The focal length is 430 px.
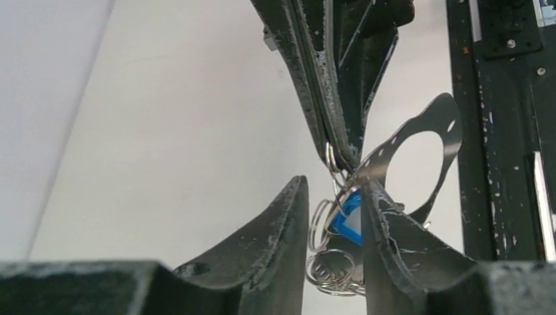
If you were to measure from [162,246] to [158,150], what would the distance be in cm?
16.4

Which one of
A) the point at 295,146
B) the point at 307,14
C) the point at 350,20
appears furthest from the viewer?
the point at 295,146

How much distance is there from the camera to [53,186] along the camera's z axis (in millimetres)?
834

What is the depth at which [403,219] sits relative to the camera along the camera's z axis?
0.101m

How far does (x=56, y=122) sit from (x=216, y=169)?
0.375m

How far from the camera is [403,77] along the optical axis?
58.4cm

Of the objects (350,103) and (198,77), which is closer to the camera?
(350,103)

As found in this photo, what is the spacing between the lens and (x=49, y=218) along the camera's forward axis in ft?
2.642

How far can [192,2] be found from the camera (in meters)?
0.860

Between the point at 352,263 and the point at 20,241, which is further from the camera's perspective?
the point at 20,241

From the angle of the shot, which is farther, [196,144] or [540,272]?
[196,144]

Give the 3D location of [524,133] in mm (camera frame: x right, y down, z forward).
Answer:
(291, -27, 473)

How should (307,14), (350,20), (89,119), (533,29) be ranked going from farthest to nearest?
1. (89,119)
2. (533,29)
3. (350,20)
4. (307,14)

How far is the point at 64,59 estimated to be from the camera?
881 mm

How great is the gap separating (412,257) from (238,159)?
591 mm

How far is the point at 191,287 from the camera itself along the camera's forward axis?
4.3 centimetres

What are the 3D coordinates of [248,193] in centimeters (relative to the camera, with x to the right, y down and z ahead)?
(-3.9, 5.0, 63.2)

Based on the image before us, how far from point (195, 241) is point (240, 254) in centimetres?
57.8

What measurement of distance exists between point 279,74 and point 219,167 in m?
0.172

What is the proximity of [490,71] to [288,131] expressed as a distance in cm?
29.4

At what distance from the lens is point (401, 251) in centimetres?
8.2

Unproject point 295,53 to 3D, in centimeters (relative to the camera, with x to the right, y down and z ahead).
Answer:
(0.7, -3.9, 16.1)

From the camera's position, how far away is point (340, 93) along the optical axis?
16.0cm
